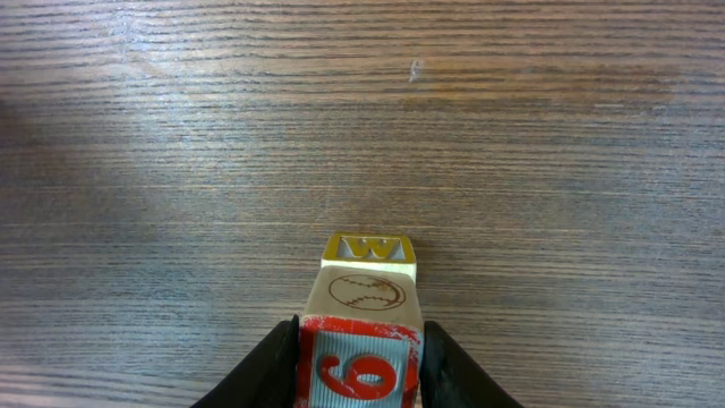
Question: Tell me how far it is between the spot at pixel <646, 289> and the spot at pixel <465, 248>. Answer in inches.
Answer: 2.8 in

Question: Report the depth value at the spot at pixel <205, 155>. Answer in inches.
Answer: 5.6 in

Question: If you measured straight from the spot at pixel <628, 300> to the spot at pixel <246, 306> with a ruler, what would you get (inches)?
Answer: 6.0 in

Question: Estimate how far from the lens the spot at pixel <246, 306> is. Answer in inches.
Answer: 6.0 in

